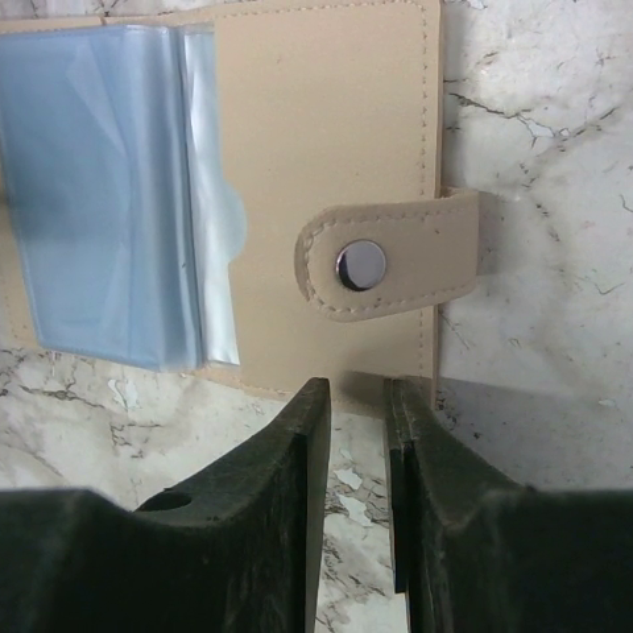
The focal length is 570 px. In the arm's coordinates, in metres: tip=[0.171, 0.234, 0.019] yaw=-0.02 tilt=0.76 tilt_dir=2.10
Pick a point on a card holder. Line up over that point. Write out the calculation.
Card holder: at (325, 65)
Spot straight below the gripper: (366, 385)
Offset right in the picture: about -0.008 m
Offset up in the picture: about 0.079 m
Picture right, in the arm's axes = (cos(yaw), sin(yaw)) = (cos(-0.02), sin(-0.02)) = (1.000, -0.020)
Picture up, in the arm's axes = (-sin(yaw), cos(yaw)) = (0.020, 1.000)
Move = offset right * picture right + offset up * picture up = -0.008 * (1.000, -0.020) + 0.079 * (0.020, 1.000) = (-0.006, 0.079) m
Target = tip + move = (0.171, 0.234) + (-0.006, 0.079) = (0.165, 0.313) m
Length of the move = sqrt((-0.006)^2 + 0.079^2) = 0.079 m
Lined up before the move (within 0.02 m)? 0.079 >= 0.02, so no
